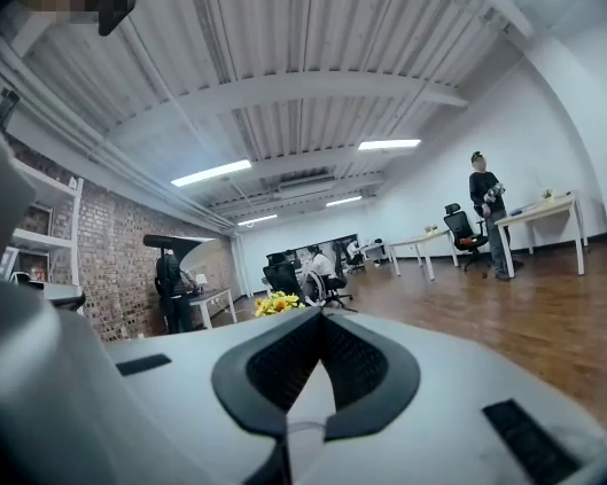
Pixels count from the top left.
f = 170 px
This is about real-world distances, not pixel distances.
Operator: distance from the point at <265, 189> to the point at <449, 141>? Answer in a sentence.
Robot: My estimate is 436 centimetres.
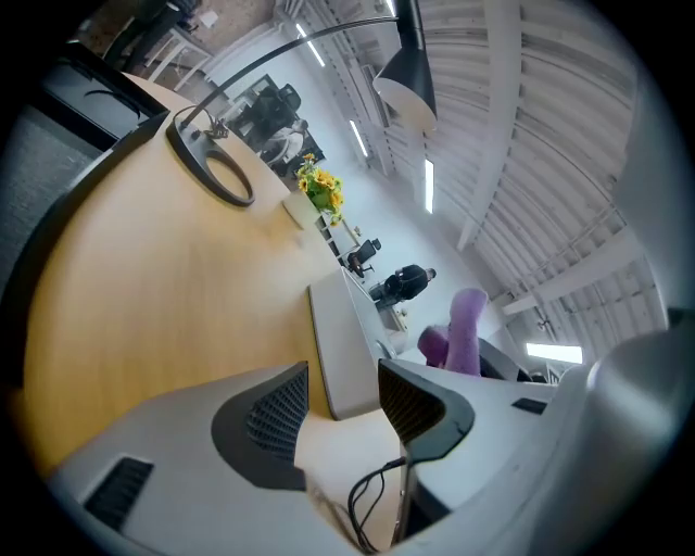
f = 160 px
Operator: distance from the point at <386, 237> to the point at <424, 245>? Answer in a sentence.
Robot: My estimate is 97 centimetres.
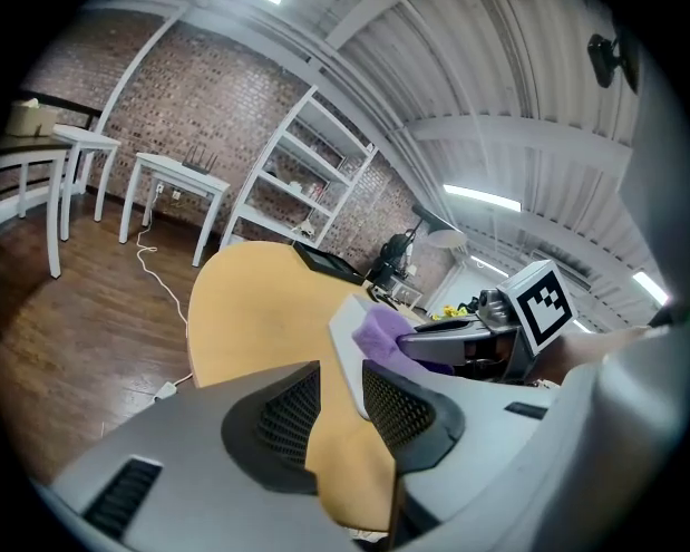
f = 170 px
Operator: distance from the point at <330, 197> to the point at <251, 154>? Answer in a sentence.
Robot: My estimate is 121 centimetres.
